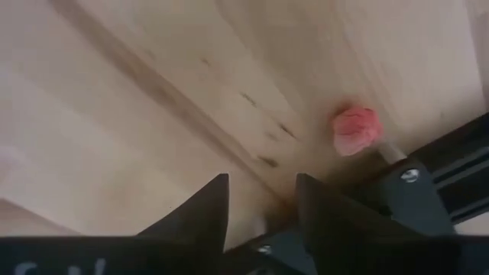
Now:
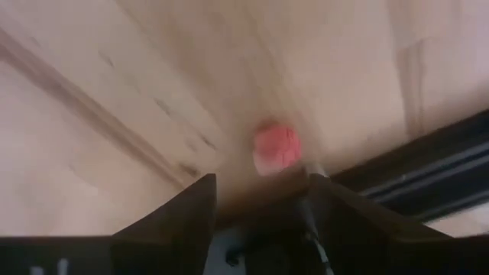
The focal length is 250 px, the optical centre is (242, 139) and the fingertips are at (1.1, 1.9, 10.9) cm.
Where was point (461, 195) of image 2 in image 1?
out of view
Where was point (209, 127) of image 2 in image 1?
[288, 114]
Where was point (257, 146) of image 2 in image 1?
[335, 129]
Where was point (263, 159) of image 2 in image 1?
[343, 140]
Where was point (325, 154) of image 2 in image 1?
[399, 134]
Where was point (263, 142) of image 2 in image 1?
[342, 124]
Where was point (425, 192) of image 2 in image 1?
out of view
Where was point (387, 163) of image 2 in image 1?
[464, 137]
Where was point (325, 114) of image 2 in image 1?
[399, 91]
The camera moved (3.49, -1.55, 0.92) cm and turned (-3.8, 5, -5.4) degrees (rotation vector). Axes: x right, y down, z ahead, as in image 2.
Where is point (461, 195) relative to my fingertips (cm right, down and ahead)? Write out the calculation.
In image 1: out of view, so can't triangulate
Estimated depth ≈ 17.5 cm
Right of the camera ≈ 15.6 cm
Down from the camera ≈ 4.0 cm
Offset = (right, down, depth) − fingertips = (15.6, 4.0, 17.5) − (1.1, 1.9, 10.9) = (14.5, 2.1, 6.6) cm
Would the fingertips close on that exact spot? no
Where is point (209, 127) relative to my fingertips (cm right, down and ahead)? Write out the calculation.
In image 1: (288, 114)
Lens distortion: small
With the camera's turn undone = (288, 114) rotated by (3.8, -5, 5.4) degrees = (269, 101)
Disparity in x = 269 − 209 = 60 px
Pixels from centre = 269 − 242 = 27 px
Depth = (focal length × move right − pixels from centre × move ahead) ÷ disparity = (250 × 3.49 − 27 × 0.92) ÷ 60 = (872.5 − 24.84) ÷ 60 = 847.66 ÷ 60 = 14.1 cm
Right of the camera = (x − centre x) × depth ÷ focal length = (209 − 242) × 14.1 ÷ 250 = -1.9 cm
Down from the camera = (y − centre y) × depth ÷ focal length = (127 − 139) × 14.1 ÷ 250 = -0.7 cm
Offset = (right, down, depth) − fingertips = (-1.9, -0.7, 14.1) − (1.1, 1.9, 10.9) = (-3.0, -2.6, 3.2) cm
Would the fingertips close on that exact spot? no
